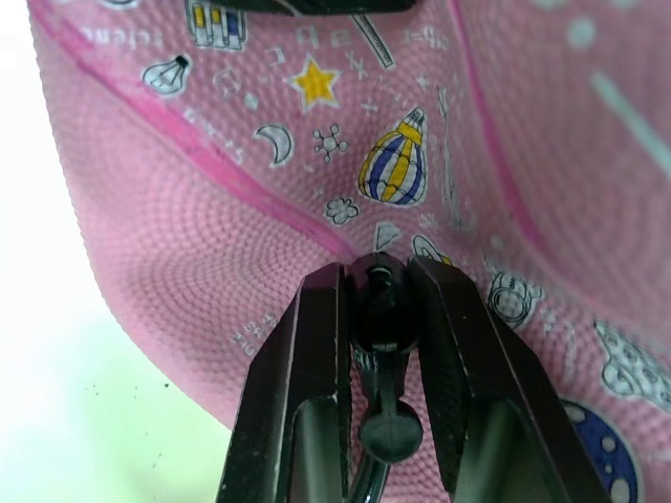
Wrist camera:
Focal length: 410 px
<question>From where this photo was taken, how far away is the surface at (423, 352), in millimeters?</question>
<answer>84 mm</answer>
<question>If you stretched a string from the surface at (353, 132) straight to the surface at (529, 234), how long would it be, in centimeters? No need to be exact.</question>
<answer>4 cm</answer>
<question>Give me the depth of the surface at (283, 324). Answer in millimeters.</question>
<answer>71 mm</answer>
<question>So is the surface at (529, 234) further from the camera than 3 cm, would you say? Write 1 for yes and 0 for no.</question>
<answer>1</answer>
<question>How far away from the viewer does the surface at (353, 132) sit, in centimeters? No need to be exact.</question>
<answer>9 cm</answer>
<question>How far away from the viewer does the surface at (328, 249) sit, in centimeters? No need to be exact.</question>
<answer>10 cm</answer>
